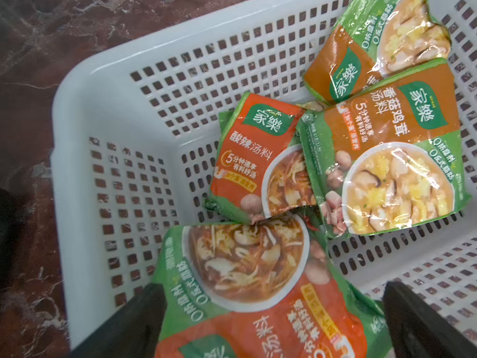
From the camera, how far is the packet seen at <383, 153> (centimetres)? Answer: 21 cm.
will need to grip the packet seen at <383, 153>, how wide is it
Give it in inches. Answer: 5 in.
